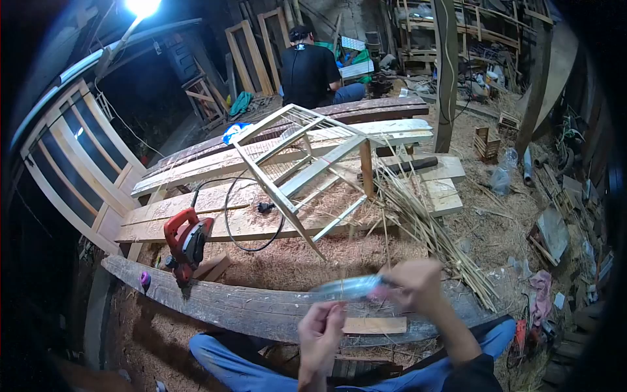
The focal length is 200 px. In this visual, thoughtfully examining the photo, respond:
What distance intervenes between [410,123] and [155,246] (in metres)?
2.175

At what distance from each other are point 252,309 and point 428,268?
16.29 inches

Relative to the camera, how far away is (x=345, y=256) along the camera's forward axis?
919mm

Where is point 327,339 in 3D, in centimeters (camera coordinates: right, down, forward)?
(2.0, 20.5, 24.0)

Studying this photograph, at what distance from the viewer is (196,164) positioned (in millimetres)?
959

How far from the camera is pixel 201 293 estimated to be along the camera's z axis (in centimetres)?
49.1

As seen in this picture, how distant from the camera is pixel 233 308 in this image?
1.454 feet

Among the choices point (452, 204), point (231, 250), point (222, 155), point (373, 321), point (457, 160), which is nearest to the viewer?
point (373, 321)

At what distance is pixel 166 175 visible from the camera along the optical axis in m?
1.012

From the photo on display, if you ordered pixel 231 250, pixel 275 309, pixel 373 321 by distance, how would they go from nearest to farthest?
pixel 373 321 → pixel 275 309 → pixel 231 250

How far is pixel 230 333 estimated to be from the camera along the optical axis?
517mm

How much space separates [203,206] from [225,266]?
1.338 feet

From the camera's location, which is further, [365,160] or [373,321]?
[365,160]

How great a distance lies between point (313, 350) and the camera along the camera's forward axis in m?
0.228

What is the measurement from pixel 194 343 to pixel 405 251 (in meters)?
0.968

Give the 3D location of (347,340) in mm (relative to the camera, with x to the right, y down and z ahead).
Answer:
(69, 300, 343)

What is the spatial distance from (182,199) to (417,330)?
1.017 m

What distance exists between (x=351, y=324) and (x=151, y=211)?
1137mm

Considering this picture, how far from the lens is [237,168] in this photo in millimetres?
894

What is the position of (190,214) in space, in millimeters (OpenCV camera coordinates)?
(-421, 54, 590)

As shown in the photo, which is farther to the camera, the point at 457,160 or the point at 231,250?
the point at 231,250

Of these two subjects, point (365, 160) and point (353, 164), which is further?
point (353, 164)

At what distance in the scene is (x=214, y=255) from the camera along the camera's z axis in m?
1.041
